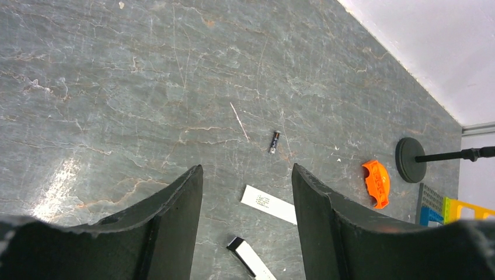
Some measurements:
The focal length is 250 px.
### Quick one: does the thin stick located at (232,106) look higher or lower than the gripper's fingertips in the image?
Higher

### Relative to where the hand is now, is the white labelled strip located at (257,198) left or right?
Right

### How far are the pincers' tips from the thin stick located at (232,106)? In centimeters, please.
27 centimetres

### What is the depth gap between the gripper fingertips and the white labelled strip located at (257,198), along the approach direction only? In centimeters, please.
10 centimetres

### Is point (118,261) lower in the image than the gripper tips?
Yes

